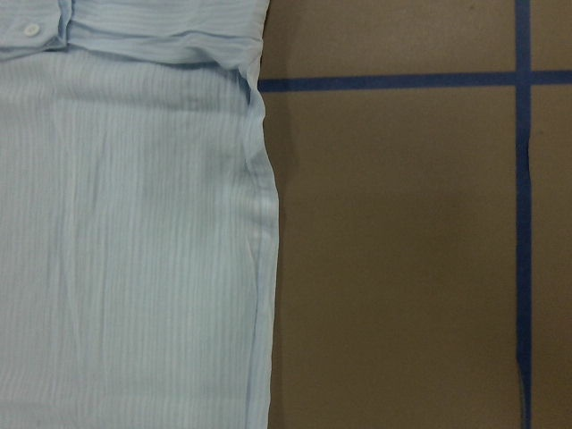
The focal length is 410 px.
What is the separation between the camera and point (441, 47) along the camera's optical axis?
0.929 feet

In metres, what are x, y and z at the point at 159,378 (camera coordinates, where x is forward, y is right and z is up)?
(0.298, -0.092, -0.119)

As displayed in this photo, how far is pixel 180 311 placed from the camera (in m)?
0.297

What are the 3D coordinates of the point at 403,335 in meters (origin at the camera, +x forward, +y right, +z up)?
(0.280, 0.079, -0.083)

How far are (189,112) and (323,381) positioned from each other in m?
0.212

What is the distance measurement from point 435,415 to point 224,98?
0.855ft

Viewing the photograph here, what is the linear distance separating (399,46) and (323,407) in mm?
255

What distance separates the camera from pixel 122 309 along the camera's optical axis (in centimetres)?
30.1

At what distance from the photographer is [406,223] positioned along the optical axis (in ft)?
0.924

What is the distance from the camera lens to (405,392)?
27.8 centimetres

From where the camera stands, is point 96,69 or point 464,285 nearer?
point 464,285

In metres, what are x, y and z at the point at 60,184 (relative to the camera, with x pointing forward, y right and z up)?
(0.310, -0.171, 0.022)

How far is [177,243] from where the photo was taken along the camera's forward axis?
0.975 ft

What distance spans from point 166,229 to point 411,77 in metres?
0.203

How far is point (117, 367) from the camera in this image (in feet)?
0.991

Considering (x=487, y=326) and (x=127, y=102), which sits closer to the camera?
(x=487, y=326)

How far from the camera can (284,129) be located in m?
0.295

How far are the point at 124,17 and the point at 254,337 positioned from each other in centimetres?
25.4

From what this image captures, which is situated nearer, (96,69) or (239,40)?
(239,40)

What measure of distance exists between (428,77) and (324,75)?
71 millimetres

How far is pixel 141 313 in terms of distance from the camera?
30.0cm
